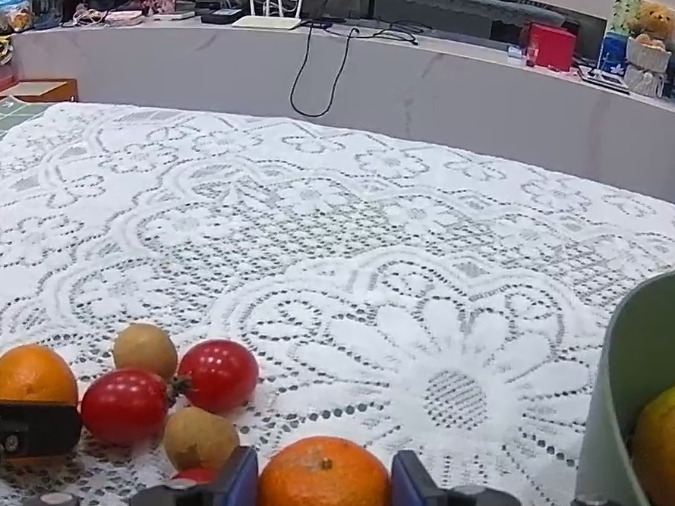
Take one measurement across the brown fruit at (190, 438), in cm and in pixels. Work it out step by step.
Real size ~ 2.6 cm
Endpoints: (163, 438), (238, 438)
Apparent size = 238 - 163 = 75 px
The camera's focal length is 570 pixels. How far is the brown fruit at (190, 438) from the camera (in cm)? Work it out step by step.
Distance from the camera = focal length * real size / apparent size = 570 * 2.6 / 75 = 19.8 cm
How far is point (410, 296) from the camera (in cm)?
30.4
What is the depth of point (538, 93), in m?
1.446
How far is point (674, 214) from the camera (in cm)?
44.0
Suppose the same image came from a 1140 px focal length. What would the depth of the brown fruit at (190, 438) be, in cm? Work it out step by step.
Distance from the camera = focal length * real size / apparent size = 1140 * 2.6 / 75 = 39.5 cm
